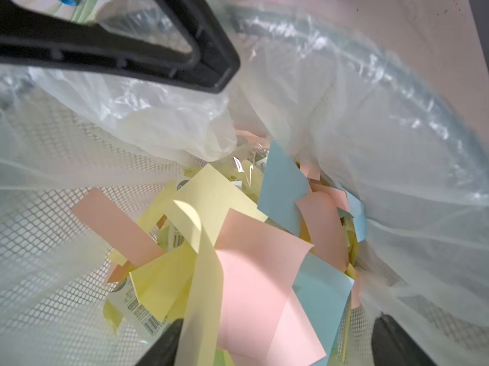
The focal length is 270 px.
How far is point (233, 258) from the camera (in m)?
0.150
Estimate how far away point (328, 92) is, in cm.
10.5
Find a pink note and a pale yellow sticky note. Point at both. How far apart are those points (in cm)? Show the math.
Pink note: at (97, 212), depth: about 16.4 cm
Pale yellow sticky note: at (159, 279), depth: about 18.1 cm
Difference across the image: about 5.3 cm
Depth difference = 18.1 - 16.4 = 1.7 cm
Distance = sqrt(difference across the image^2 + depth difference^2) = sqrt(5.3^2 + 1.7^2) = 5.6 cm
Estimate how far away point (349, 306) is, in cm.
20.4
